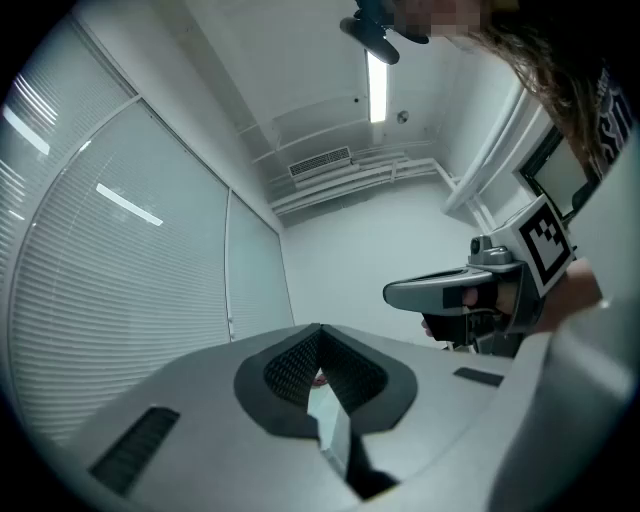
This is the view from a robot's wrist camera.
Please report the distance between the lens and the surface at [214, 273]. Report lengths in feet. No need to be exact. -> 3 feet
depth of the surface at [281, 133]
Report lengths in feet. No need to be exact. -> 6 feet
From the camera, how far is the surface at [291, 198]? Report lengths in feet. No need to be exact. -> 7 feet
What is the depth value of the surface at [285, 246]? Report lengths in feet. No need to be exact. -> 8 feet
dist the surface at [291, 198] to the surface at [256, 284]? Report lengths in feet. No need to be exact. -> 4 feet
depth from camera for the surface at [261, 170]
Report lengths in feet. No need to be exact. -> 7 feet
